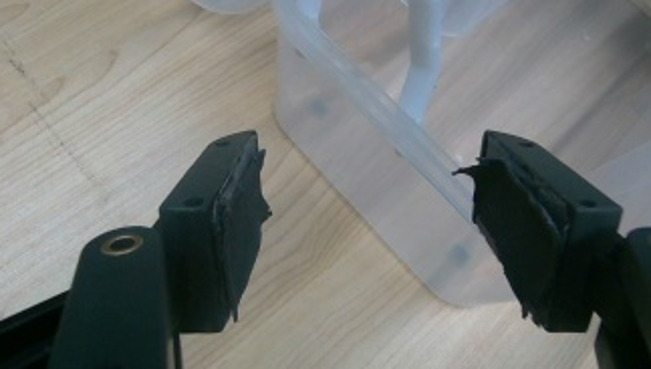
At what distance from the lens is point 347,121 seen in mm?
198

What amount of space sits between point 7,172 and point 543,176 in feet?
0.84

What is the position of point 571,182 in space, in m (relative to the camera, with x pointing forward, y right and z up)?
(0.081, 0.047, 0.000)

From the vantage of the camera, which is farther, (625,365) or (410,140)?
(410,140)

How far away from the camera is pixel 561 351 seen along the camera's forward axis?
0.24m

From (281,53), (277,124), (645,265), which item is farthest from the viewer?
(277,124)

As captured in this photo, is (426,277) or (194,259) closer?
(194,259)

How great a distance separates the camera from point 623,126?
30.3 centimetres

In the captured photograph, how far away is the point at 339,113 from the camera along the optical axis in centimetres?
19.9

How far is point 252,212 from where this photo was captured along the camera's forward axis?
0.10 m

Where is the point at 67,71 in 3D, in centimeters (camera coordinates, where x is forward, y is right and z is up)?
(25.5, -14.9, 6.6)

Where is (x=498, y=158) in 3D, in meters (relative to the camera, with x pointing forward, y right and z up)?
(0.098, 0.039, 0.006)

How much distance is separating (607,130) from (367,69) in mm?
176

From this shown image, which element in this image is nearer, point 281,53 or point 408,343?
point 281,53

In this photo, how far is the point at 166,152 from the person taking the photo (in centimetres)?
24.7

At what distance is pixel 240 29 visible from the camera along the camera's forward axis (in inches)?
11.11

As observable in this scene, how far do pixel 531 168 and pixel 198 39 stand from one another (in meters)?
0.24

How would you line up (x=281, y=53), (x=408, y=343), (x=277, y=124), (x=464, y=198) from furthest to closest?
(x=277, y=124), (x=408, y=343), (x=281, y=53), (x=464, y=198)

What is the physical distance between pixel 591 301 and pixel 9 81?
294 mm

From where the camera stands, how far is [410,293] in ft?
0.79

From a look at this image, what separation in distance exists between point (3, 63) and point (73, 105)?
0.159ft

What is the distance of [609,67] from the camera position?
1.049 feet

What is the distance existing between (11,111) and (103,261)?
22.6 cm
